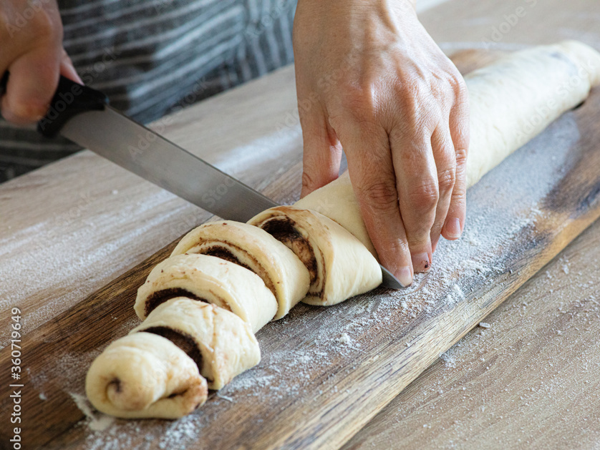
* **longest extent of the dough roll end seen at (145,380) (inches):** 1.9
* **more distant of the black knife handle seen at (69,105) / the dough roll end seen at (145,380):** black knife handle
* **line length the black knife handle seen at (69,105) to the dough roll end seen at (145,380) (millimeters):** 199
